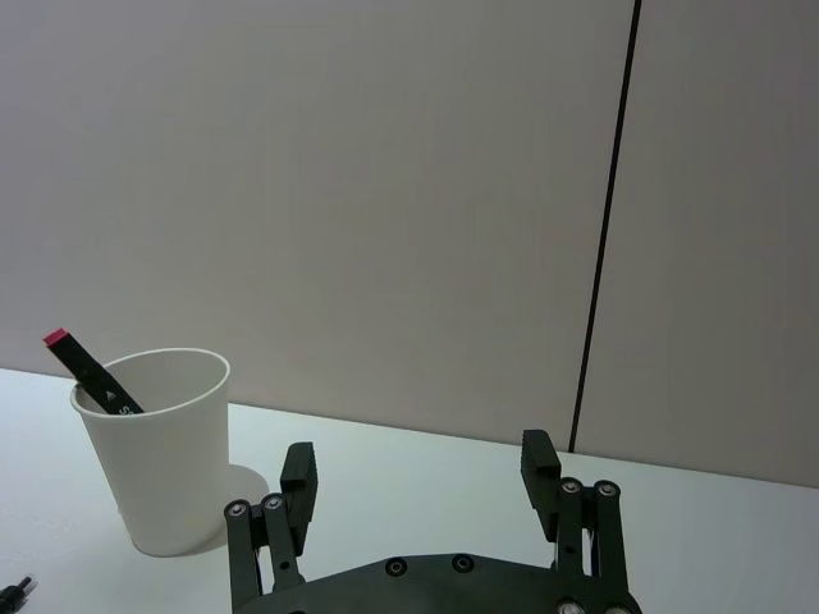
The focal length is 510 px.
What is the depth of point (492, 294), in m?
0.402
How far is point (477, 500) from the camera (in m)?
0.380
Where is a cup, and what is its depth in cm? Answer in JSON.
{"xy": [160, 448], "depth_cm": 28.6}
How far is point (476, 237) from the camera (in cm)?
38.9
